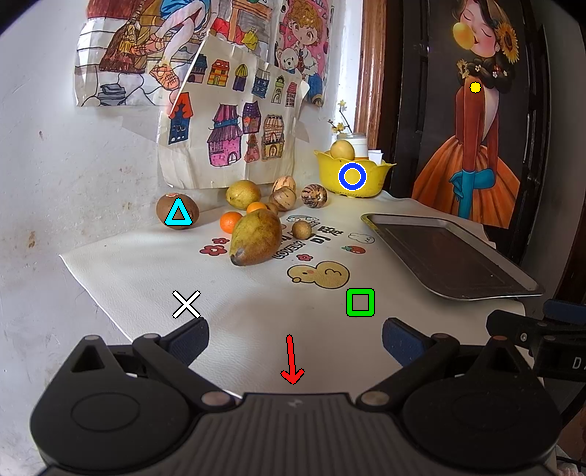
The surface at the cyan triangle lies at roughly 33 centimeters from the camera.
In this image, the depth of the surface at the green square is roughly 24 centimeters.
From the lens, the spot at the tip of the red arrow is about 15 centimeters away.
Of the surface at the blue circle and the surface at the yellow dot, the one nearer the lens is the surface at the blue circle.
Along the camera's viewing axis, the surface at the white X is 21 centimeters out.
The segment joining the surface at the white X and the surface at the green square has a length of 15 centimeters.
